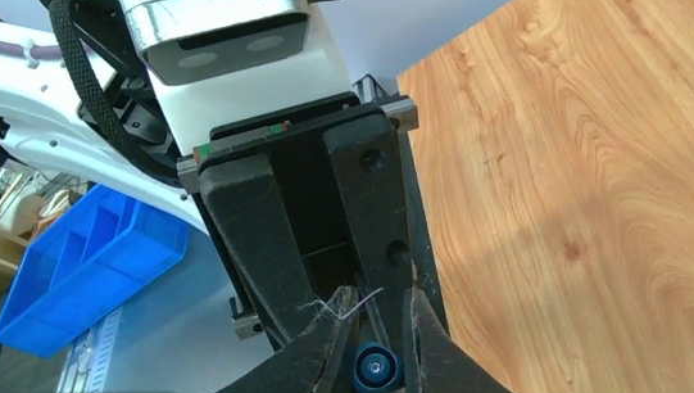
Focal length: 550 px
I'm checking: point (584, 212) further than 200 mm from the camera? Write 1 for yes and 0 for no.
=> 1
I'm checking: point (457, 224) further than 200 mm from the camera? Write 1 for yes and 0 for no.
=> 1
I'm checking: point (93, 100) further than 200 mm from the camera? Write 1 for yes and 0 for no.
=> 1
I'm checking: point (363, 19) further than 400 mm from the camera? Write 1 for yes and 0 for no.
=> 1
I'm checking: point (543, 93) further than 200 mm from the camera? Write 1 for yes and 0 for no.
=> 1
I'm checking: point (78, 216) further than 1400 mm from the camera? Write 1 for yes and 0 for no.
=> 0
